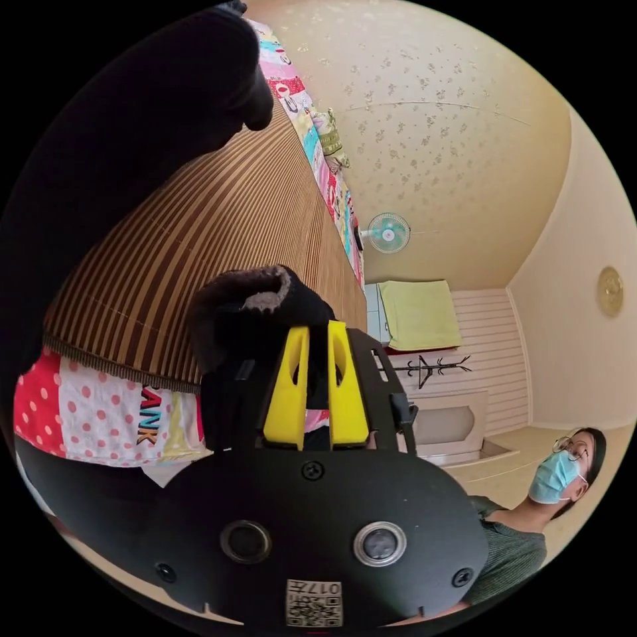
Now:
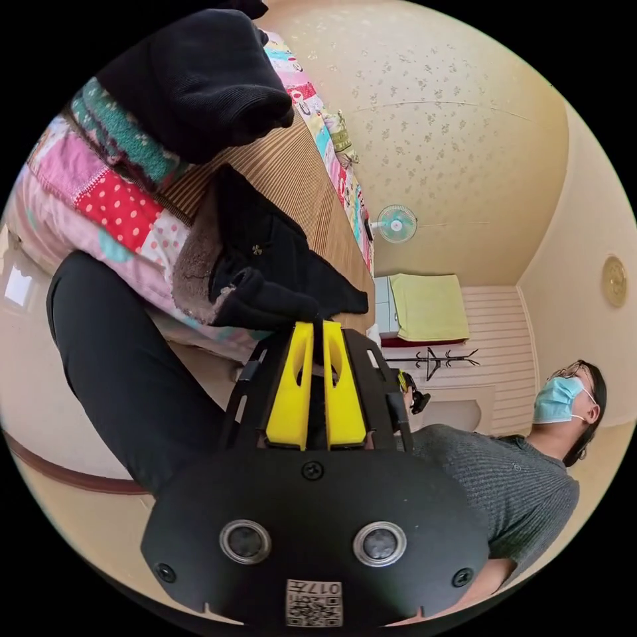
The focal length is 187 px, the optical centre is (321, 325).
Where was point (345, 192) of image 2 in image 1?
[335, 202]
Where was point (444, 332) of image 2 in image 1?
[435, 340]
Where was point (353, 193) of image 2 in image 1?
[343, 201]
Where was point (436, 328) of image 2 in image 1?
[427, 337]
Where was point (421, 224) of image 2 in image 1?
[413, 232]
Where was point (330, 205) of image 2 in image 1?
[320, 223]
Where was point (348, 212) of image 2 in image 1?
[339, 224]
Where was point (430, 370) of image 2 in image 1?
[422, 378]
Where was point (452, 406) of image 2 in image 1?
[446, 413]
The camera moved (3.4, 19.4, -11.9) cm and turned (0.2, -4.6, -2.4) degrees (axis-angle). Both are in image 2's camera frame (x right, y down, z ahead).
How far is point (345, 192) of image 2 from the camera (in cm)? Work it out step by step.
Same point in image 1: (335, 202)
Lens distortion: too large to triangulate
Estimated depth ≈ 118.8 cm
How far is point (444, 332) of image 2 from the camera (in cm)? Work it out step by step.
Same point in image 1: (435, 340)
Lens distortion: too large to triangulate
Estimated depth ≈ 237.2 cm
